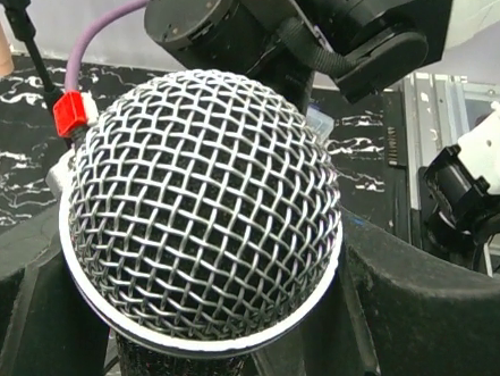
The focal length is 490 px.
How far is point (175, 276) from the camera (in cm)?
7.8
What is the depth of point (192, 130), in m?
0.083
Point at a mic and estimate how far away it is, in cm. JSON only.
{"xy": [201, 233], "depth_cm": 7.8}
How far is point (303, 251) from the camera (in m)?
0.083
